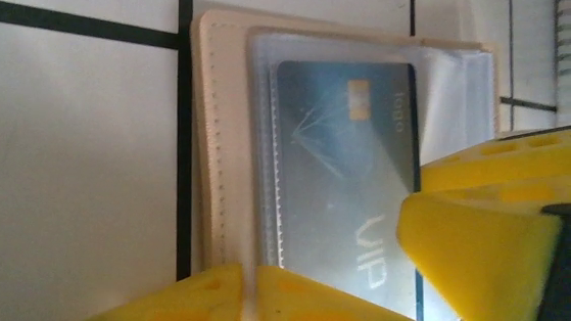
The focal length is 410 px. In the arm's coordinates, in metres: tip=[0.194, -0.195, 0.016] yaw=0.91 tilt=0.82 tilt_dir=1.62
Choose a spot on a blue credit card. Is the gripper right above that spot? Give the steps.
Blue credit card: at (347, 166)
Spot straight below the gripper: (225, 275)
Gap right in the image ~ 0.029 m
Gap up in the image ~ 0.028 m
Image right, in the arm's axes = (cos(yaw), sin(yaw)) = (cos(0.91), sin(0.91)) = (0.614, 0.790)
Image up, in the arm's axes = (-sin(yaw), cos(yaw)) = (-0.790, 0.614)
Move = gap right * image right + gap up * image up = 0.029 * (0.614, 0.790) + 0.028 * (-0.790, 0.614) = (-0.004, 0.040) m
Goal = tip + move = (0.194, -0.195) + (-0.004, 0.040) = (0.190, -0.155) m
Distance to move = sqrt((-0.004)**2 + 0.040**2) = 0.040 m
Lined up (within 0.02 m)? 0.040 >= 0.02, so no
